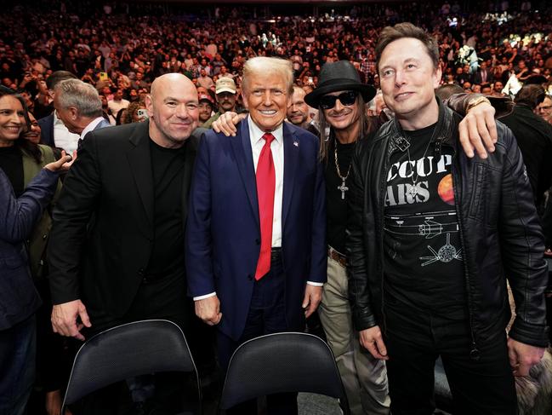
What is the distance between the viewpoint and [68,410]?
2.31m

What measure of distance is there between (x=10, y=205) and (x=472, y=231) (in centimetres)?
211

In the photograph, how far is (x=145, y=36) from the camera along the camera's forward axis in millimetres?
19016

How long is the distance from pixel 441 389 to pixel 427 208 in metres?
1.39

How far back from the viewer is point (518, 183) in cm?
141

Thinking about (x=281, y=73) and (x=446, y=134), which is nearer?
(x=446, y=134)

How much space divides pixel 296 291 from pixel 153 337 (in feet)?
2.47

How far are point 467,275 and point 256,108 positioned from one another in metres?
1.22

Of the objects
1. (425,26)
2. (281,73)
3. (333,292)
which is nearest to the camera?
(281,73)

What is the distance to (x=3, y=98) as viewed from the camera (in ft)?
6.74

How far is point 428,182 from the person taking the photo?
1.49 meters

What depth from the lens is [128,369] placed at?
165cm

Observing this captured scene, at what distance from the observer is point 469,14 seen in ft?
74.4

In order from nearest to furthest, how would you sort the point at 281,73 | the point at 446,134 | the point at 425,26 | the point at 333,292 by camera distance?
the point at 446,134, the point at 281,73, the point at 333,292, the point at 425,26

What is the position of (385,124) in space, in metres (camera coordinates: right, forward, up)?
(0.52, 1.68, 0.39)

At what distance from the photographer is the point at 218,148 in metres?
1.81

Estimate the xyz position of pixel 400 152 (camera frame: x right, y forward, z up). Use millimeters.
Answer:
(552, 1582, 242)

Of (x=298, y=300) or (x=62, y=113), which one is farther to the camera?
(x=62, y=113)

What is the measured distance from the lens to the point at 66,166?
6.68 feet

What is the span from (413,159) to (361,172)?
244 millimetres

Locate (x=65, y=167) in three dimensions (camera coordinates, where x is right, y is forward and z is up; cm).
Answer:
(-120, 203, 23)

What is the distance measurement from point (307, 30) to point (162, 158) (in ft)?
79.3

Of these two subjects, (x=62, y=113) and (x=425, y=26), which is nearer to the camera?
(x=62, y=113)
